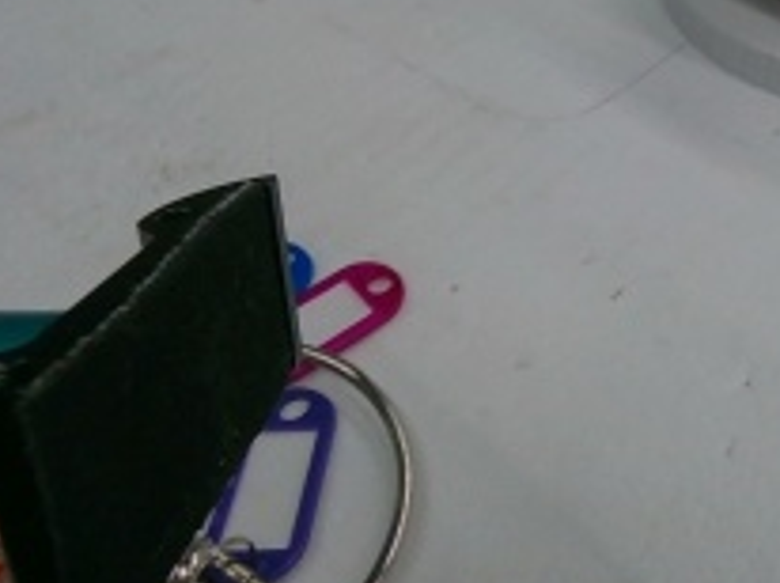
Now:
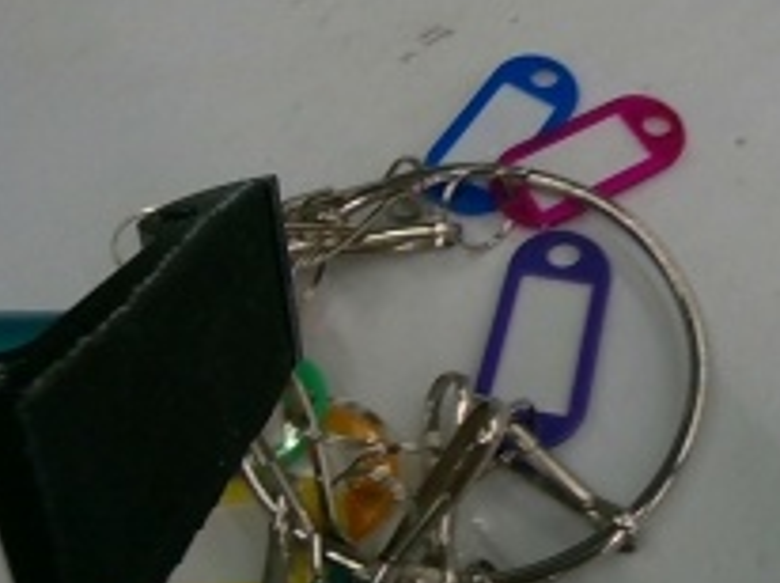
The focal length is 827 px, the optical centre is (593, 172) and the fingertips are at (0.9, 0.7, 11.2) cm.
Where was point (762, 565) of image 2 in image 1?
out of view
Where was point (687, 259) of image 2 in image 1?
[402, 394]
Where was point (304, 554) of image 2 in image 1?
out of view
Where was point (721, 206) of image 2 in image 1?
[435, 344]
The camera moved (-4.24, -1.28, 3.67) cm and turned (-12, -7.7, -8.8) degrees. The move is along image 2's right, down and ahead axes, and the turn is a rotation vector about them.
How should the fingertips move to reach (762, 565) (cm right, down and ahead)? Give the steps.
Same point in image 1: out of view, so can't triangulate
Depth: about 13.8 cm
Right of the camera = (x - centre x) * depth / focal length = (762 - 593) * 13.8 / 827 = 2.8 cm
Down from the camera = (y - centre y) * depth / focal length = (565 - 172) * 13.8 / 827 = 6.6 cm
From the fingertips = (right, down, depth) - fingertips = (2.8, 6.6, 13.8) - (0.9, 0.7, 11.2) = (1.9, 5.9, 2.6) cm
Is that point where the fingertips would close? no
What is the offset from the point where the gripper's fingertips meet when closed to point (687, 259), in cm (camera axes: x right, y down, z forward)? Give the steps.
Same point in image 1: (402, 394)
Lens distortion: small
Without the rotation = (402, 394) rotated by (12, 7.7, 8.8) degrees = (503, 192)
Parallax in x = 503 - 687 = -184 px
Pixels from centre = 503 - 593 = -90 px
Depth = (focal length * move right - pixels from centre * move ahead) / parallax = (827 * (-4.24) - (-90) * 3.67) / (-184) = (-3506.48 - (-330.3)) / (-184) = -3176.18 / (-184) = 17.3 cm
Right of the camera = (x - centre x) * depth / focal length = (687 - 593) * 17.3 / 827 = 2.0 cm
Down from the camera = (y - centre y) * depth / focal length = (259 - 172) * 17.3 / 827 = 1.8 cm
From the fingertips = (right, down, depth) - fingertips = (2.0, 1.8, 17.3) - (0.9, 0.7, 11.2) = (1.1, 1.1, 6.1) cm
Is that point where the fingertips would close? no
